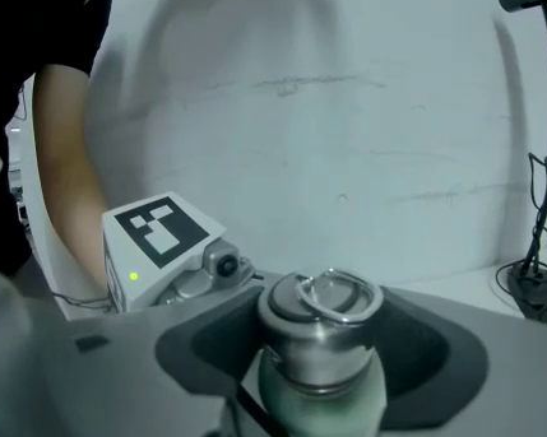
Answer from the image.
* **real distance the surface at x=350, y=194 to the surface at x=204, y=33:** 12.4 in
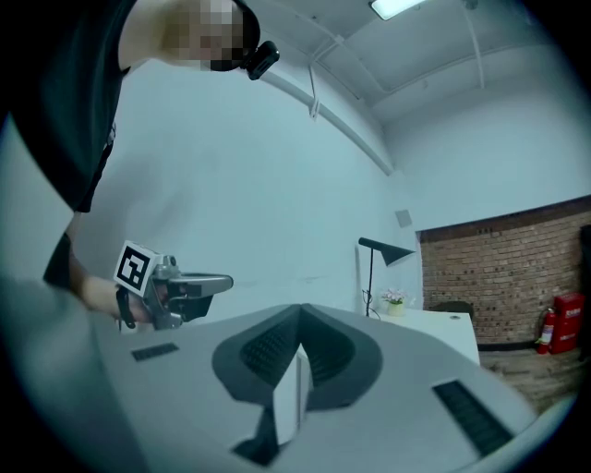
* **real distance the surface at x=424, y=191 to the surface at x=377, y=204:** 32.9 in
